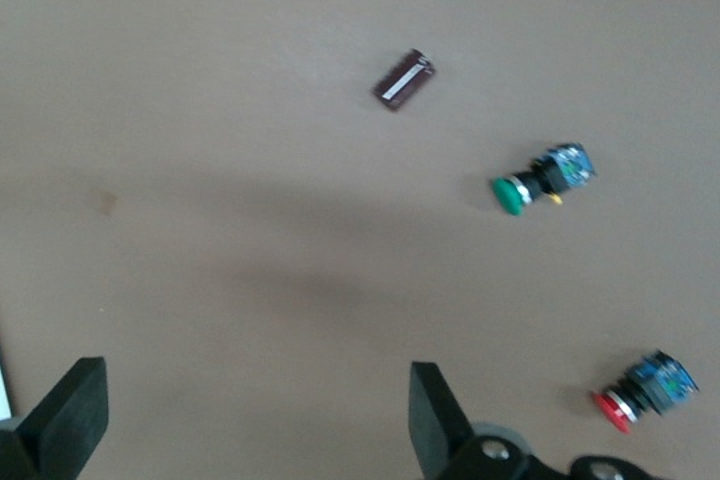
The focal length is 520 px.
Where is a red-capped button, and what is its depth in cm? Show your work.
Position in the image: (634, 392)
Edge pixels: (609, 420), (682, 365)
Apparent size = sqrt((682 - 609)**2 + (420 - 365)**2) = 91 px
Actual size ~ 8.1 cm
Depth = focal length * actual size / apparent size = 520 * 8.1 / 91 = 46.3 cm
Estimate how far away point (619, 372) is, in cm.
49.0
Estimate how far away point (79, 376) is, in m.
0.136
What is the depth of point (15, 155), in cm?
52.7
